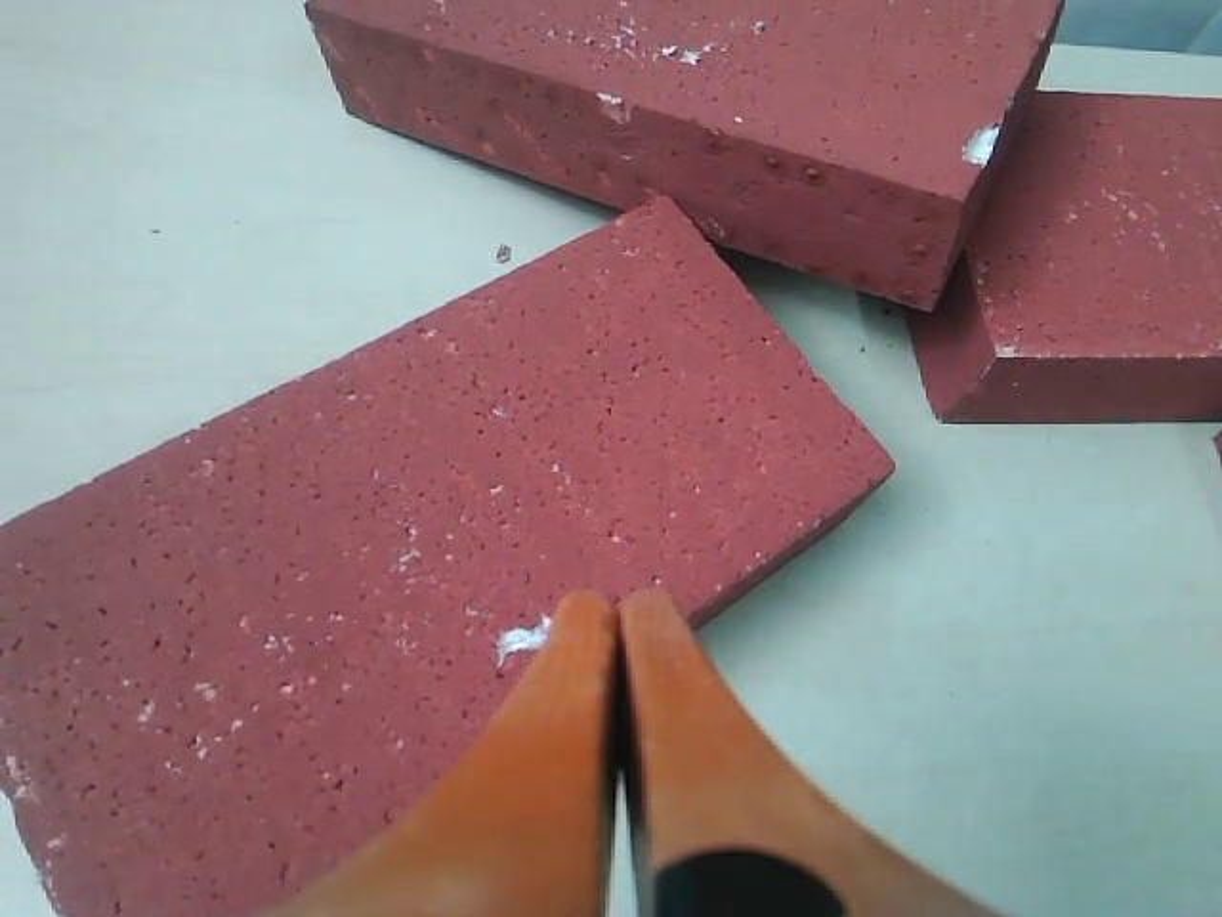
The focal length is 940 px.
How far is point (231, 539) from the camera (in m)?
0.244
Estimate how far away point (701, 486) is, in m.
0.271
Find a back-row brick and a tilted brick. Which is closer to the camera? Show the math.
Back-row brick: at (1108, 268), depth ≈ 33.4 cm
Tilted brick: at (726, 79), depth ≈ 30.0 cm
Compare the depths: 30.0 < 33.4
Answer: tilted brick
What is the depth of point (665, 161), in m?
0.306
